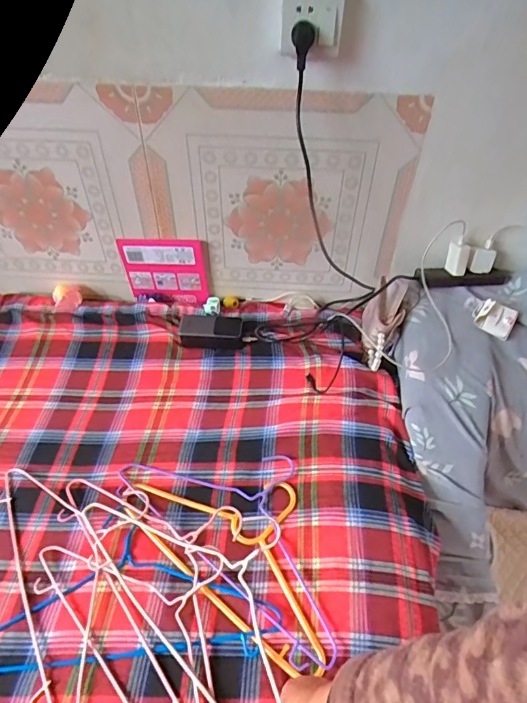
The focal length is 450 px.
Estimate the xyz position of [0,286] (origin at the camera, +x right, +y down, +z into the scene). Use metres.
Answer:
(-0.603, -0.149, 1.039)

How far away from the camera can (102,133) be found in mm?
794

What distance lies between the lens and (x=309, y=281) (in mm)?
991

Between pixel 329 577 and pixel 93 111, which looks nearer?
pixel 329 577

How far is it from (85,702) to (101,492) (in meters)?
0.271

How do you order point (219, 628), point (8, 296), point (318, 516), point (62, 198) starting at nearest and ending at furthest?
point (219, 628), point (318, 516), point (62, 198), point (8, 296)

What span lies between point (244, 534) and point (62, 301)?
63.8cm

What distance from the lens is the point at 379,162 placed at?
0.801 metres

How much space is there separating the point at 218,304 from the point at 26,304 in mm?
433

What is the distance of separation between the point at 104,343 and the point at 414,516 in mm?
671

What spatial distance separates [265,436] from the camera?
0.796 m

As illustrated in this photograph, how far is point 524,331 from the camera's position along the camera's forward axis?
82.3 centimetres

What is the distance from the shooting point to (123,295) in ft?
3.425

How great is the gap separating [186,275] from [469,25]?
667mm

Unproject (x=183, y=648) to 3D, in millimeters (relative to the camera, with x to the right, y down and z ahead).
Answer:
(-104, 387, 589)

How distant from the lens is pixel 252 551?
0.665 meters

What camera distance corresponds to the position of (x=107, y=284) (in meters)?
1.029

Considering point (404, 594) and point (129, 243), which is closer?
point (404, 594)

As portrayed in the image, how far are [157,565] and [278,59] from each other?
779 mm

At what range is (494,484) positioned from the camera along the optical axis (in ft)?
2.866

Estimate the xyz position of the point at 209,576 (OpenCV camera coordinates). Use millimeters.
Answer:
(-78, 324, 652)

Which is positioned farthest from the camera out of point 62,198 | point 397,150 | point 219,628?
point 62,198

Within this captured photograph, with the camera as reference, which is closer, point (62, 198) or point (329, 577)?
point (329, 577)
